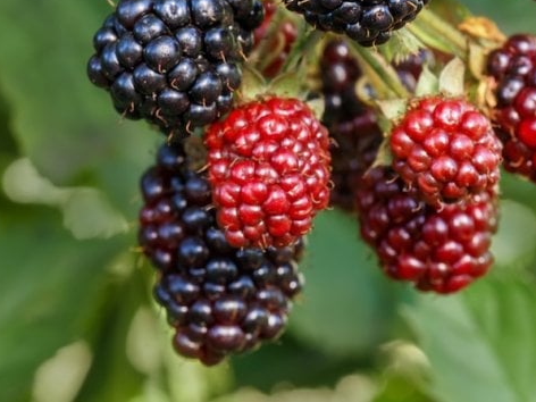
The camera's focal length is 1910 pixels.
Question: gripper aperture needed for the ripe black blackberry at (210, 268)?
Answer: From the image, the width of the ripe black blackberry at (210, 268) is estimated at 18 millimetres.

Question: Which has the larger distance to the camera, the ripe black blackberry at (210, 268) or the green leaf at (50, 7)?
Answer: Of the ripe black blackberry at (210, 268) and the green leaf at (50, 7), the one sitting further away is the green leaf.

